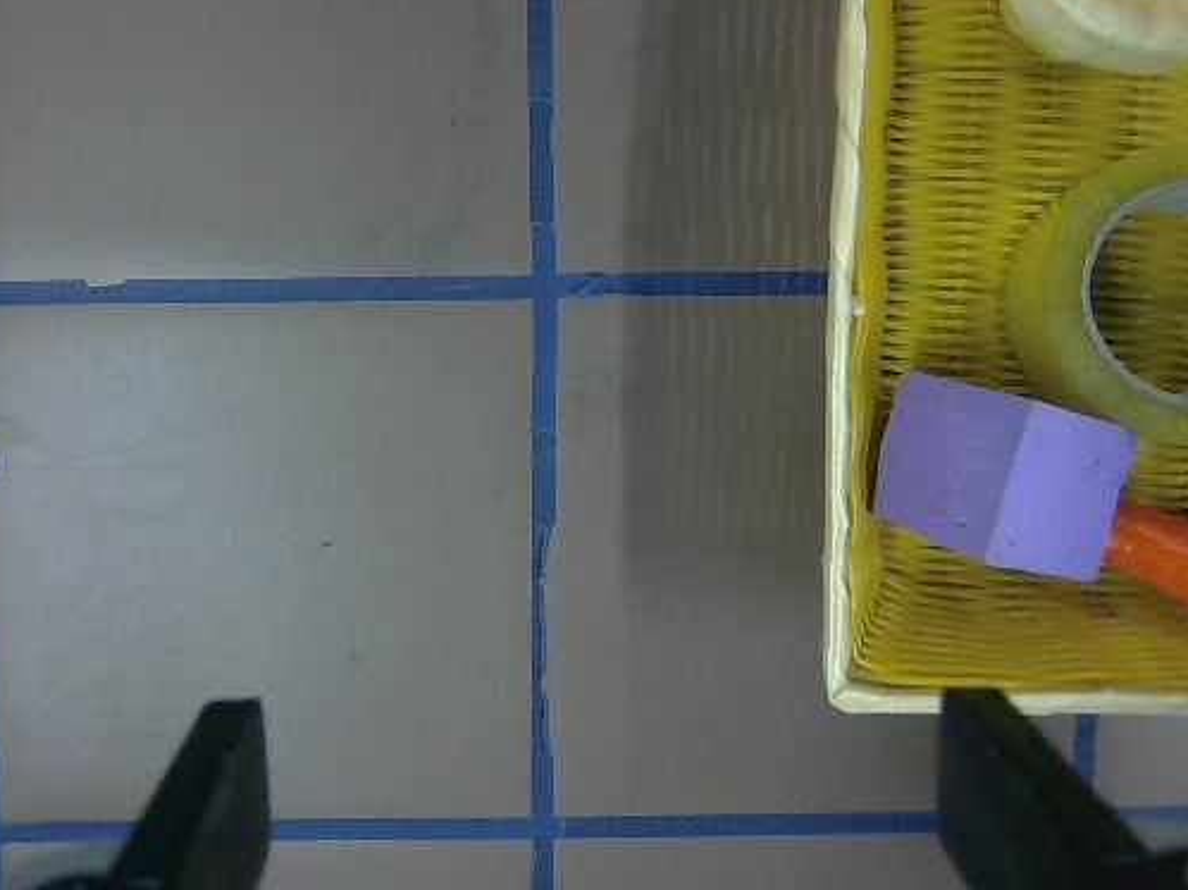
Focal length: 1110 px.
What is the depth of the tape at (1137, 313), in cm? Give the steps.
Actual size ≈ 10.2 cm
Opposite edges: (1137, 153), (1137, 435)
Size in pixels = 435 - 153 = 282 px
Depth = focal length * actual size / size in pixels = 1110 * 10.2 / 282 = 40.1 cm
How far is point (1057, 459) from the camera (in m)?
0.39
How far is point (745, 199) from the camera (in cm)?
45.6
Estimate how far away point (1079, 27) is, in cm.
39.9
